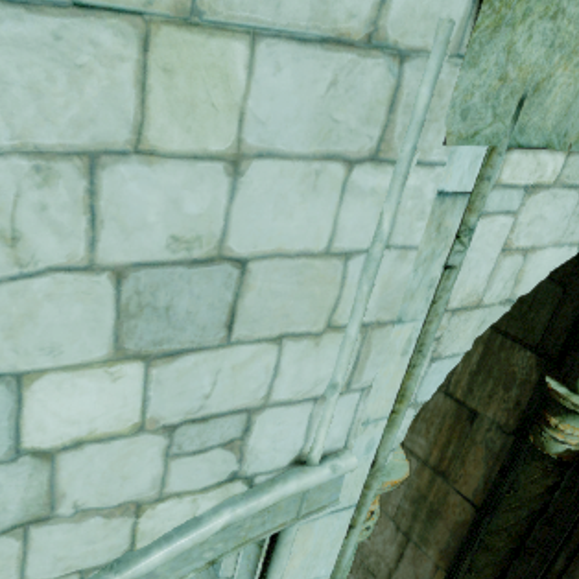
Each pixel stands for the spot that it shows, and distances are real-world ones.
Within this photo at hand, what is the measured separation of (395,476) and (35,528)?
6.73 feet

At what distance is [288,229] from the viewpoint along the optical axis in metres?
1.86

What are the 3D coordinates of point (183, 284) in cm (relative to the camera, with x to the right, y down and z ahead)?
(-32, -1, 171)

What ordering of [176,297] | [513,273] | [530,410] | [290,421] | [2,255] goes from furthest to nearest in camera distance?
[530,410] → [513,273] → [290,421] → [176,297] → [2,255]

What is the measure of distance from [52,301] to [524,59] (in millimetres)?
1645

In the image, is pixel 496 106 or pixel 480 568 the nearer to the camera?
pixel 496 106

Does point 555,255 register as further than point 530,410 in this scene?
No

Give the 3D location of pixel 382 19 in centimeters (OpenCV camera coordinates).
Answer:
(23, -72, 175)

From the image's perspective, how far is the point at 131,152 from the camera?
1.47m

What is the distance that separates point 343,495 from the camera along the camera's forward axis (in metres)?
2.75

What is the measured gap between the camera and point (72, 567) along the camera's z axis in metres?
1.94

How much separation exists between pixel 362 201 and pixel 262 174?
0.41 metres

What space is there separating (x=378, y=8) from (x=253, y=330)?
976 mm

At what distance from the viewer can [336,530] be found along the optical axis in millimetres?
2865

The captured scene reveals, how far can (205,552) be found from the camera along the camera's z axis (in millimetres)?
2313

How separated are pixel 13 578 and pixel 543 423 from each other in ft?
13.7

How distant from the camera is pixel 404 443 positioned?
675 cm

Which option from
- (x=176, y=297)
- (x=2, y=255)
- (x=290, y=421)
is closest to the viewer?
(x=2, y=255)

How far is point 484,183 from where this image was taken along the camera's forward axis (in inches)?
89.5

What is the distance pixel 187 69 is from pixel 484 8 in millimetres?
945

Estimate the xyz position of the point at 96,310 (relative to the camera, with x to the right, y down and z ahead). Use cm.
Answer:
(-54, 6, 158)

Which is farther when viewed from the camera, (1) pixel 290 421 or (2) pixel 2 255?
(1) pixel 290 421

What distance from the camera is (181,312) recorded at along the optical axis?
5.74 feet
